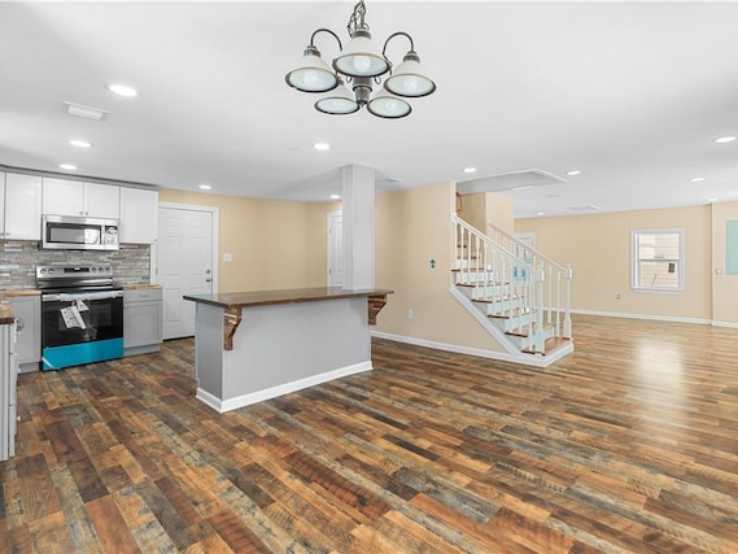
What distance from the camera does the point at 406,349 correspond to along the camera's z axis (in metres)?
5.47

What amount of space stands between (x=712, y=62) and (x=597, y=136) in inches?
49.2

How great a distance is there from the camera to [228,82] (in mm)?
2471

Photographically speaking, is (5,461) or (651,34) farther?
(5,461)

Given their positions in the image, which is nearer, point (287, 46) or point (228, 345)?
point (287, 46)

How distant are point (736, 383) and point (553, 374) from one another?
177cm

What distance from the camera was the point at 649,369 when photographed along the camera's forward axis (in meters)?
4.37

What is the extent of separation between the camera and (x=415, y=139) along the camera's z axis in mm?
3512

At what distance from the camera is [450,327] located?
536 cm

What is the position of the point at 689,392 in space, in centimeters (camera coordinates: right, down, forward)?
(303, 109, 357)

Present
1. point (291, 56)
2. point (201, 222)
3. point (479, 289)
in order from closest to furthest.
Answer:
1. point (291, 56)
2. point (479, 289)
3. point (201, 222)

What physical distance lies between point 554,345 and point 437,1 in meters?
4.44

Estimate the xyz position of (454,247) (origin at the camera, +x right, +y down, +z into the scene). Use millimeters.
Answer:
(1184, -411, 5333)

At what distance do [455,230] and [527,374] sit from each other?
2.12 m

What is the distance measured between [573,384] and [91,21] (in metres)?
4.52

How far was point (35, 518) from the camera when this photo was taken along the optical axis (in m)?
1.95

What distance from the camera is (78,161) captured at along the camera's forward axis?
4.38 metres

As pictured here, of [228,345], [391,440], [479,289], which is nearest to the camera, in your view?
[391,440]

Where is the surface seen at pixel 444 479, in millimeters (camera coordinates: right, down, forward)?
(428, 1143, 2193)

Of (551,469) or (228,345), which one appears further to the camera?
(228,345)

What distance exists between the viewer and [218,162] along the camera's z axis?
4411mm

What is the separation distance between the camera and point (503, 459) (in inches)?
94.5

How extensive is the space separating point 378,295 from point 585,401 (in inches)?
88.0
